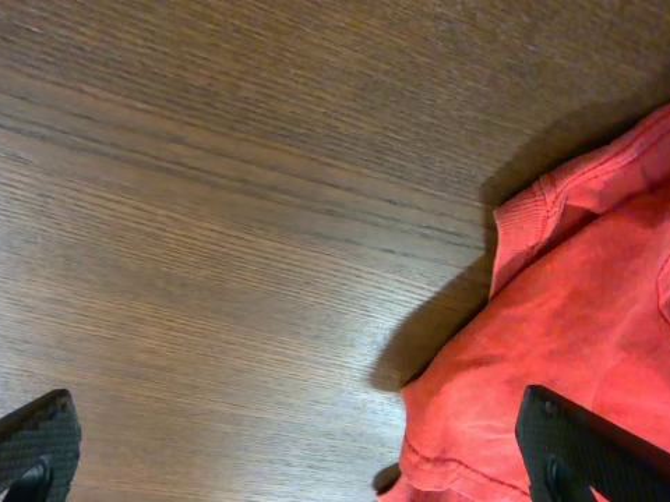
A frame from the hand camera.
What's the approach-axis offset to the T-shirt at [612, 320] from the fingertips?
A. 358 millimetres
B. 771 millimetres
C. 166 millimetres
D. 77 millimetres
D

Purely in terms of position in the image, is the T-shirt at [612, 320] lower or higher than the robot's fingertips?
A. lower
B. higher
B

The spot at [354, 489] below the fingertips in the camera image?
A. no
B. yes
B

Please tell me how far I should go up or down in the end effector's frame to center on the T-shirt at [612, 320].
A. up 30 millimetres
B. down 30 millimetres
B

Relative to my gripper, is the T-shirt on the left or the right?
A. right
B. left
A

